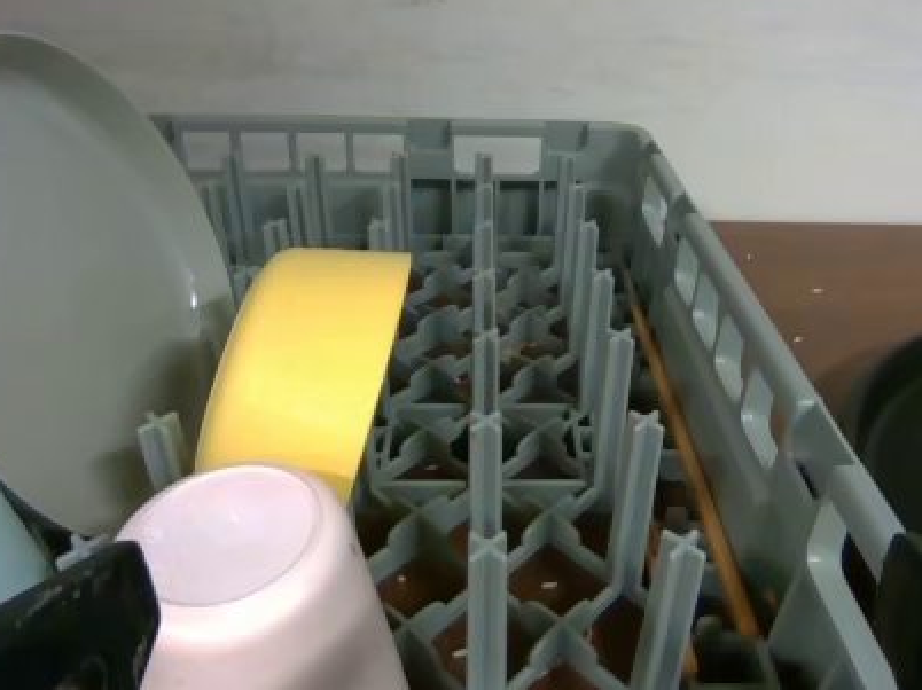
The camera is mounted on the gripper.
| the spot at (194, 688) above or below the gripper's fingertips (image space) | below |
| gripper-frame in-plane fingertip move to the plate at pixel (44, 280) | left 18 centimetres, down 4 centimetres |
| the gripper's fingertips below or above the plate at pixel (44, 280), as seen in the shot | below |
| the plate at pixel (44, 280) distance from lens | 28 centimetres |
